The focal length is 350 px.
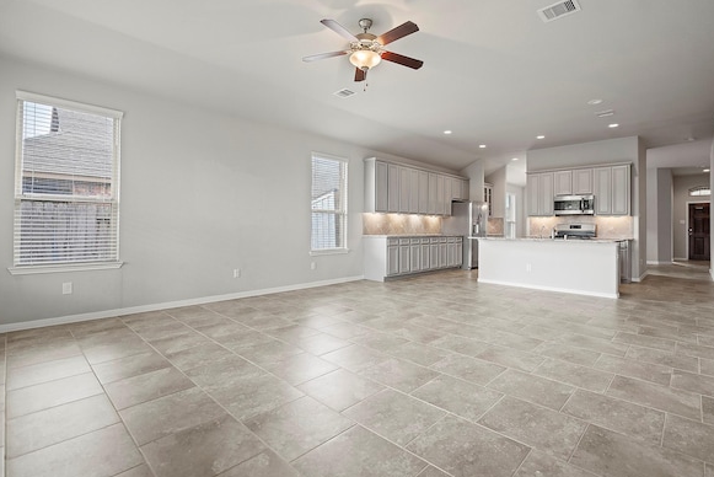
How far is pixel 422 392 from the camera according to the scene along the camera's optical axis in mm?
2403

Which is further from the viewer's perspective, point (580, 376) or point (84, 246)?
point (84, 246)

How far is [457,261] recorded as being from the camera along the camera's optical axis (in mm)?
9658

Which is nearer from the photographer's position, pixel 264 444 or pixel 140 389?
pixel 264 444

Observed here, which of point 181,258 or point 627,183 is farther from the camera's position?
point 627,183

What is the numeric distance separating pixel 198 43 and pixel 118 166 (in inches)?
78.0

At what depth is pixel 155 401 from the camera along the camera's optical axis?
2293mm

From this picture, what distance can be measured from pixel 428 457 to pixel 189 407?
1.48 m

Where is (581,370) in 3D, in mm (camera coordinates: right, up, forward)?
(1756, -1031, 2751)

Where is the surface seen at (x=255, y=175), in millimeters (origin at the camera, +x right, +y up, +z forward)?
(-1714, 1064, 5896)

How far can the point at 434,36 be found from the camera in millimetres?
3518

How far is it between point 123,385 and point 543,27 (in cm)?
470

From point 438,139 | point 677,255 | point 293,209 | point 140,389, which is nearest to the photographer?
point 140,389

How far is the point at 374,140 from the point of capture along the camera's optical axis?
292 inches

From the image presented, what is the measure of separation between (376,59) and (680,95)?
476cm

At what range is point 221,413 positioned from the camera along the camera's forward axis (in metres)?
2.13

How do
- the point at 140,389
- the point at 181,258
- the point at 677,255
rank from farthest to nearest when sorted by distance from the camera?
the point at 677,255
the point at 181,258
the point at 140,389

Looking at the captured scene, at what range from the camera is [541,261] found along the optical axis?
6389 millimetres

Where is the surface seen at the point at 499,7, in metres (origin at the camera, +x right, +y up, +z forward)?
(1.25, 2.01, 3.05)

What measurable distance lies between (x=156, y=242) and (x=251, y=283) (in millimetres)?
1605

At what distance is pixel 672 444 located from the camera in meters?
1.82

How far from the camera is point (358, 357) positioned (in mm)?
3060

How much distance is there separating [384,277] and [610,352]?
4.64m
